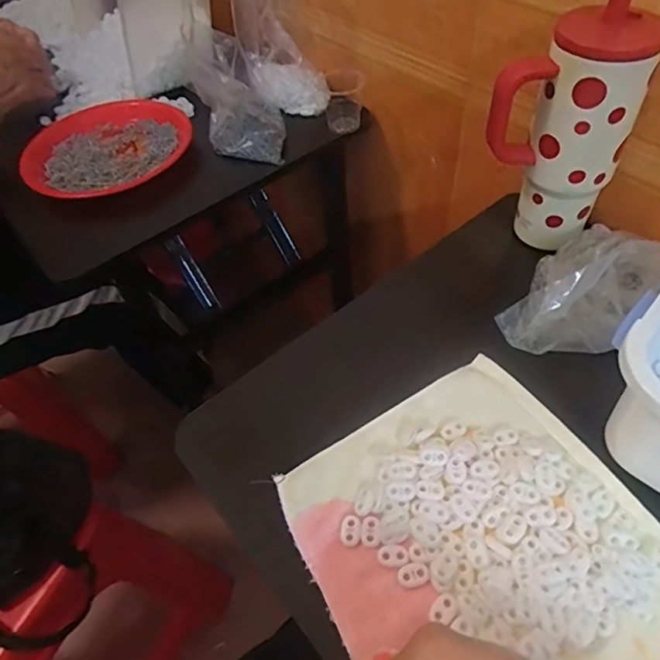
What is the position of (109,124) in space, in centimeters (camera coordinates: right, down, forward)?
(-34.9, -32.5, 83.4)

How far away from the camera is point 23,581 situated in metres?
0.668

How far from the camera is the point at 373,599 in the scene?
0.371 meters

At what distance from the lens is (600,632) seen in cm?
34.3

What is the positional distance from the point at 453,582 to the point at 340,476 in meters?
0.114

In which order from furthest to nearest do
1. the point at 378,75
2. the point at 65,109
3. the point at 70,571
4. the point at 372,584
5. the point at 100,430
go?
the point at 100,430 → the point at 65,109 → the point at 378,75 → the point at 70,571 → the point at 372,584

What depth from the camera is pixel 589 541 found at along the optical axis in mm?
376

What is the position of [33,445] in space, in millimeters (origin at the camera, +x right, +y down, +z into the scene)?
(-437, 170, 778)

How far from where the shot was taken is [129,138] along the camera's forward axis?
798mm

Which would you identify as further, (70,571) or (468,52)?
(70,571)

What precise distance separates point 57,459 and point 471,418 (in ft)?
1.966

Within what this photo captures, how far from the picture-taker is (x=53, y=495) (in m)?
0.718

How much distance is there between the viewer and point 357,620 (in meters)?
0.363

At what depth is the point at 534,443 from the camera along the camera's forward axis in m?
0.427

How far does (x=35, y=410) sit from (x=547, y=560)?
1105 millimetres

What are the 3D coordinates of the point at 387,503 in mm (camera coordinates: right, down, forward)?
(44, 133, 402)

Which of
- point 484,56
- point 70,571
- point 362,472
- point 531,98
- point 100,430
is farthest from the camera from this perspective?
point 100,430

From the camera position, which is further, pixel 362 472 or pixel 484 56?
pixel 484 56

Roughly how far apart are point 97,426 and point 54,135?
0.681 m

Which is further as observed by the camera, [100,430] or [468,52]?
[100,430]

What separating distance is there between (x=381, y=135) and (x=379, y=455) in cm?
56.4

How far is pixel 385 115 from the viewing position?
811 mm

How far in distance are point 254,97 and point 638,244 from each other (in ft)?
2.106
